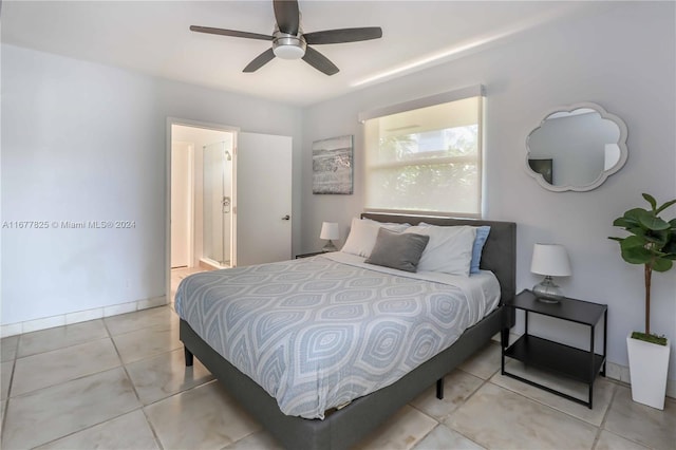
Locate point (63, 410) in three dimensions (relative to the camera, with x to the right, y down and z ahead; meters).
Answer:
(-1.64, 1.11, 2.03)

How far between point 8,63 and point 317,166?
3245 millimetres

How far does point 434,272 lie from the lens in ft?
9.11

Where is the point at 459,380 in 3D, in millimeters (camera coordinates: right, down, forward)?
(867, 1107, 2402)

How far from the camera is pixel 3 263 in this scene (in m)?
3.04

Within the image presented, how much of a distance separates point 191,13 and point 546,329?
364 centimetres

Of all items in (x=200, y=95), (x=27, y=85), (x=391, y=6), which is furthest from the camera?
(x=200, y=95)

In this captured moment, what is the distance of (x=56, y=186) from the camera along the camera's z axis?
10.6 feet

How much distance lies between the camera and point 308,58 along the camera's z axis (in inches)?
99.3

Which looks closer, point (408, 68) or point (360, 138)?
point (408, 68)

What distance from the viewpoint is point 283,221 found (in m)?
4.82

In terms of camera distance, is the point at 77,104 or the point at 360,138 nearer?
the point at 77,104

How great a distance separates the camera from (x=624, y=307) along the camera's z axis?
2.38 metres

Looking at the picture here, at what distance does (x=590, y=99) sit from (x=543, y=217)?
91 centimetres

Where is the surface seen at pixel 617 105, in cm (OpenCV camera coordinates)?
(196, -84, 237)

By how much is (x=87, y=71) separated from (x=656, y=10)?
469 cm

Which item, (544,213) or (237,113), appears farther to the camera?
(237,113)

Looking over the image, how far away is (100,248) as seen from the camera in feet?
11.5

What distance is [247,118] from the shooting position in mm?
4520

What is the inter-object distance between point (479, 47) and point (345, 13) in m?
1.29

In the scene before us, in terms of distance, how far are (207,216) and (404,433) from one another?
5092 mm

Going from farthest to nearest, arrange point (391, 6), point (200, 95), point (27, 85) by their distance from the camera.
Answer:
1. point (200, 95)
2. point (27, 85)
3. point (391, 6)

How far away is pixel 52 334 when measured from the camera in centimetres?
312
